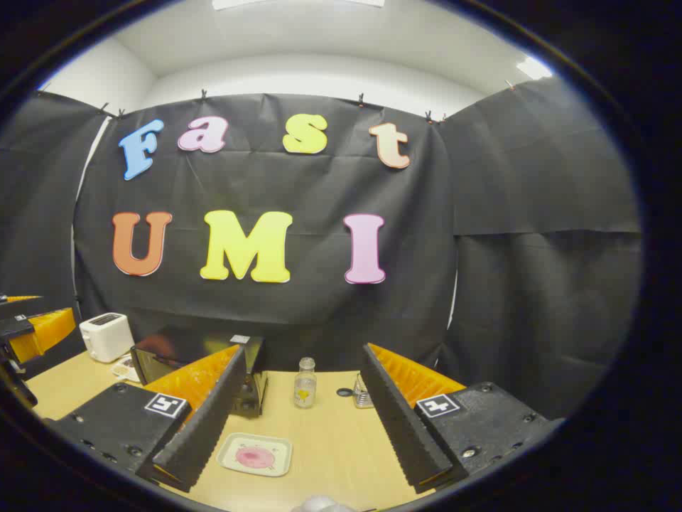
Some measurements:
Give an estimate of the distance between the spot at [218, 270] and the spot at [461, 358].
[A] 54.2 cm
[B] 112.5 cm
[B]
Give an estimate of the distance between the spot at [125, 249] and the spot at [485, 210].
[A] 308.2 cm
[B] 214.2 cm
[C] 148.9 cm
[C]
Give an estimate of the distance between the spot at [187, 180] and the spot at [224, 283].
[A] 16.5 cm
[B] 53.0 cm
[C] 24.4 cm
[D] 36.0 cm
[B]
